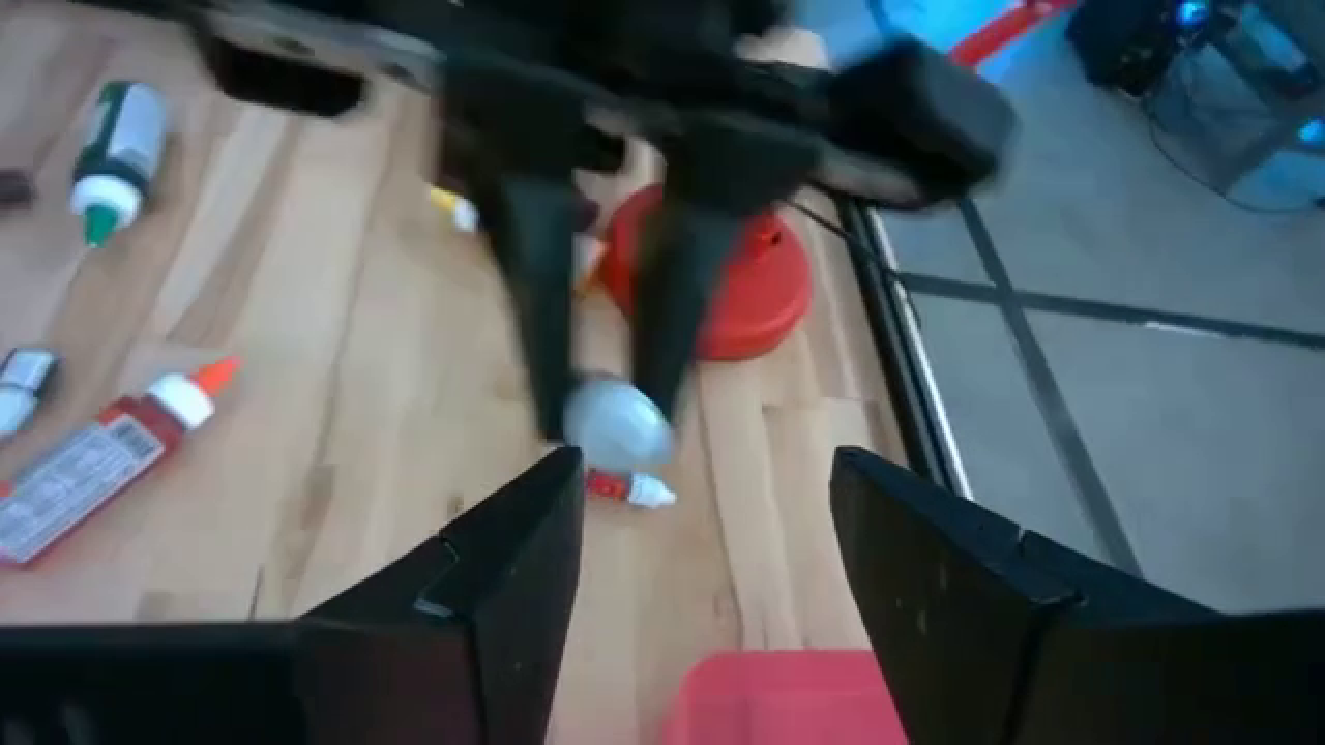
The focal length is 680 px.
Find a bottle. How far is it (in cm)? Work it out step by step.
Location: (116, 448)
Endpoints: (91, 425), (133, 482)
Span in pixels = √((133 - 91)² + (482 - 425)²) = 71 px
Physical span ≈ 3.0 cm
Distance from the camera = focal length · physical span / span in pixels = 680 · 3.0 / 71 = 28.7 cm
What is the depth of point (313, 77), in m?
0.145
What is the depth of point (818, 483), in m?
0.410
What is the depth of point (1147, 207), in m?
2.509
